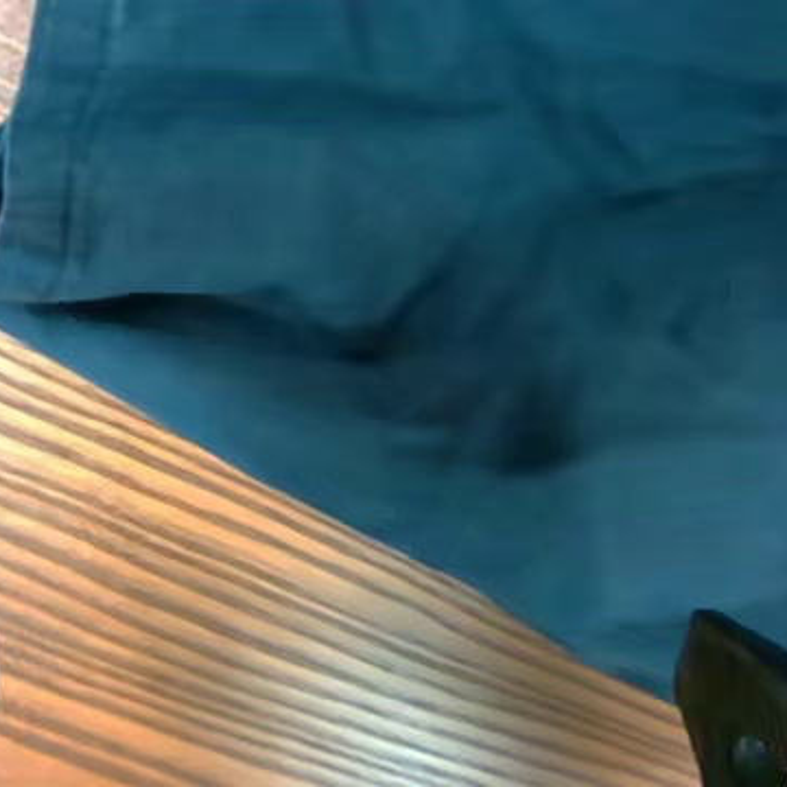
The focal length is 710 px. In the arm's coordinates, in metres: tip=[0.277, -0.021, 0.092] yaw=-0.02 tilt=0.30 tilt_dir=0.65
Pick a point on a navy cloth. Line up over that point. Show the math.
Navy cloth: at (560, 269)
Spot straight below the gripper: (246, 417)
Error right in the image ≈ 0.089 m
Error up in the image ≈ 0.039 m
Image right, in the arm's axes = (cos(yaw), sin(yaw)) = (cos(-0.02), sin(-0.02)) = (1.000, -0.020)
Image up, in the arm's axes = (-sin(yaw), cos(yaw)) = (0.020, 1.000)
Move = error right × image right + error up × image up = 0.089 × (1.000, -0.020) + 0.039 × (0.020, 1.000) = (0.090, 0.037) m
Goal = tip + move = (0.277, -0.021) + (0.090, 0.037) = (0.367, 0.016) m
Length of the move = √(0.090² + 0.037²) = 0.097 m
Lined up before the move (within 0.02 m)? 0.097 ≥ 0.02, so no
